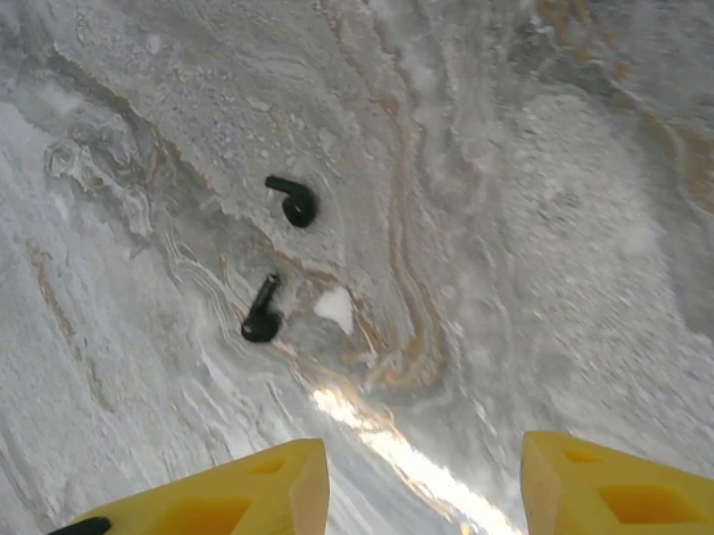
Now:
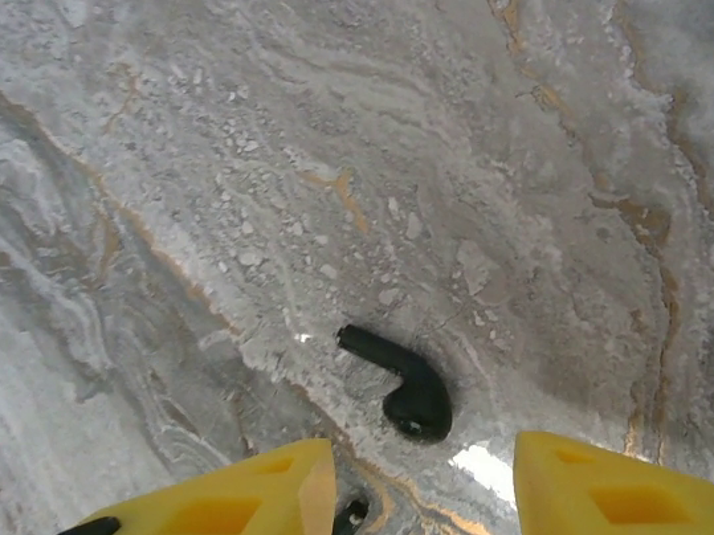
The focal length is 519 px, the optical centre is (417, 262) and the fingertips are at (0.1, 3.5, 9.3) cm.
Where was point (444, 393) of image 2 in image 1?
[313, 202]
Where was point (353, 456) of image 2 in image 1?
[273, 251]
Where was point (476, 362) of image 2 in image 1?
[327, 185]
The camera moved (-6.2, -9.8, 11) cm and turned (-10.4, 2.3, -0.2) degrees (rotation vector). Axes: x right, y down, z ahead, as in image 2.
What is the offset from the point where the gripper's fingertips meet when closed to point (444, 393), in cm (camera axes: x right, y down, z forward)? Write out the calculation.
Match in image 1: (313, 202)
Lens distortion: small
With the camera's turn undone = (313, 202) rotated by (10.4, -2.3, 0.2) degrees = (287, 102)
Parallax in y = 102 - 393 = -291 px
Pixels from centre = 102 - 262 = -160 px
Depth = (focal length · move down - pixels from centre · move ahead) / parallax = (519 · (-9.8) - (-160) · 11) / (-291) = (-5086.2 - (-1760)) / (-291) = -3326.2 / (-291) = 11.4 cm
Right of the camera = (x - centre x) · depth / focal length = (444 - 417) · 11.4 / 519 = 0.6 cm
Down from the camera = (y - centre y) · depth / focal length = (393 - 262) · 11.4 / 519 = 2.9 cm
From the fingertips = (right, down, depth) - fingertips = (0.6, 2.9, 11.4) - (0.1, 3.5, 9.3) = (0.5, -0.6, 2.1) cm
If I closed now, would that point be between the fingertips? no
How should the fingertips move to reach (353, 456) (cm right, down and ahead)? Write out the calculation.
Match in image 1: (273, 251)
Lens distortion: small
With the camera's turn undone = (273, 251) rotated by (10.4, -2.3, 0.2) degrees = (247, 154)
Parallax in y = 154 - 456 = -302 px
Pixels from centre = 154 - 262 = -108 px
Depth = (focal length · move down - pixels from centre · move ahead) / parallax = (519 · (-9.8) - (-108) · 11) / (-302) = (-5086.2 - (-1188)) / (-302) = -3898.2 / (-302) = 12.9 cm
Right of the camera = (x - centre x) · depth / focal length = (353 - 417) · 12.9 / 519 = -1.6 cm
Down from the camera = (y - centre y) · depth / focal length = (456 - 262) · 12.9 / 519 = 4.8 cm
From the fingertips = (right, down, depth) - fingertips = (-1.6, 4.8, 12.9) - (0.1, 3.5, 9.3) = (-1.7, 1.3, 3.6) cm
If I closed now, would that point be between the fingertips? no
